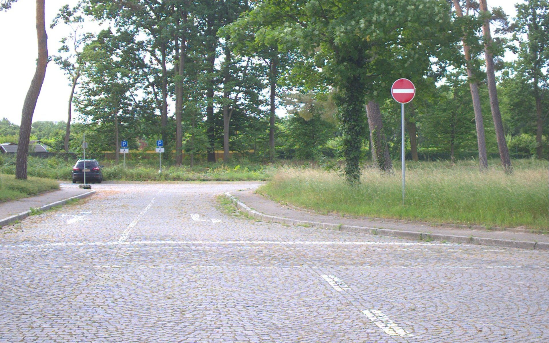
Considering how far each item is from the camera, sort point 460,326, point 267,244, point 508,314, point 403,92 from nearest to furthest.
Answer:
point 460,326 → point 508,314 → point 267,244 → point 403,92

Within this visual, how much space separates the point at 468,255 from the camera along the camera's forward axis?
1586cm

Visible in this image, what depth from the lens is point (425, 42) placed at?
26896mm

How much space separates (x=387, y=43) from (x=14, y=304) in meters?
19.6

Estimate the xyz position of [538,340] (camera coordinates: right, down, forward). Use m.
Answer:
(2.23, 1.44, 8.22)

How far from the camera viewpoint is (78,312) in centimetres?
941

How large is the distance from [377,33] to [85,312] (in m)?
16.2

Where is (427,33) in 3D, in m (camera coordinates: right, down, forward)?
(4.24, -3.67, 26.90)

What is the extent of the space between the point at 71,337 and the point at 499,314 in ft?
14.0

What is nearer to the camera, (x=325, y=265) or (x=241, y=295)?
(x=241, y=295)

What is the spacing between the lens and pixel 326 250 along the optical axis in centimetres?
1648

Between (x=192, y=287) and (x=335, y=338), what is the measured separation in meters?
3.50

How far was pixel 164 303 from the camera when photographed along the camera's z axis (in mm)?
10138

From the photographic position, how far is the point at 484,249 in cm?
1713

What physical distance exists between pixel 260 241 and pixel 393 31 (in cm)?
1112

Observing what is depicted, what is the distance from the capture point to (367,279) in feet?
40.6

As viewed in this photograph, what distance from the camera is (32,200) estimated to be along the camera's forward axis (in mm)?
31690

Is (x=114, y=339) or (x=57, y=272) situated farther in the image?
(x=57, y=272)

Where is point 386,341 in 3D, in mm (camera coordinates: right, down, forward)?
(939, 1429, 8106)

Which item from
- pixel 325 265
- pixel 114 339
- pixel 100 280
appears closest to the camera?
pixel 114 339

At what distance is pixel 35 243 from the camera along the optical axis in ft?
59.7

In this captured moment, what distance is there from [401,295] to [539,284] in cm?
217

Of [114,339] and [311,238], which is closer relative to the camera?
[114,339]
